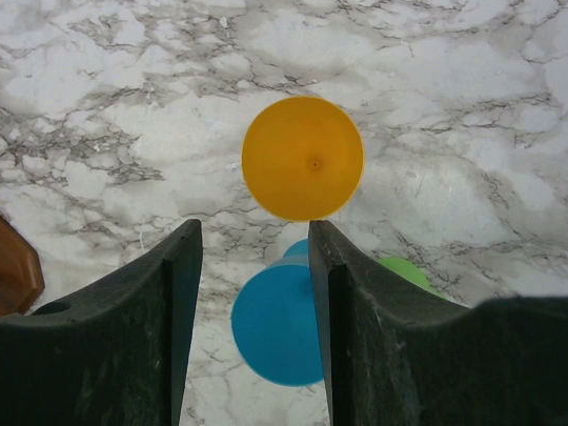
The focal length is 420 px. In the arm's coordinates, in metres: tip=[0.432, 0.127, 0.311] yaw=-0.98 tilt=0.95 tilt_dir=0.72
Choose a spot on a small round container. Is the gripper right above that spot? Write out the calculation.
Small round container: at (274, 320)
Spot straight below the gripper: (297, 213)
Error right in the image: about -0.016 m
Error up in the image: about -0.071 m
Image right, in the arm's axes = (cos(yaw), sin(yaw)) = (cos(-0.98), sin(-0.98)) = (0.557, -0.830)
Image up, in the arm's axes = (-sin(yaw), cos(yaw)) = (0.830, 0.557)
Move = error right * image right + error up * image up = -0.016 * (0.557, -0.830) + (-0.071) * (0.830, 0.557) = (-0.068, -0.026) m
Target = tip + move = (0.432, 0.127) + (-0.068, -0.026) = (0.364, 0.101) m
Length of the move = sqrt((-0.068)^2 + (-0.026)^2) = 0.073 m
Lined up (within 0.02 m)? 0.073 >= 0.02, so no
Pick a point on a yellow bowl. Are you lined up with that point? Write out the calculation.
Yellow bowl: at (304, 146)
Spot straight below the gripper: (297, 213)
Error right in the image: about 0.006 m
Error up in the image: about 0.044 m
Image right, in the arm's axes = (cos(yaw), sin(yaw)) = (cos(-0.98), sin(-0.98)) = (0.557, -0.830)
Image up, in the arm's axes = (-sin(yaw), cos(yaw)) = (0.830, 0.557)
Move = error right * image right + error up * image up = 0.006 * (0.557, -0.830) + 0.044 * (0.830, 0.557) = (0.040, 0.020) m
Target = tip + move = (0.432, 0.127) + (0.040, 0.020) = (0.472, 0.147) m
Length of the move = sqrt(0.040^2 + 0.020^2) = 0.045 m
Lined up (within 0.02 m)? 0.045 >= 0.02, so no
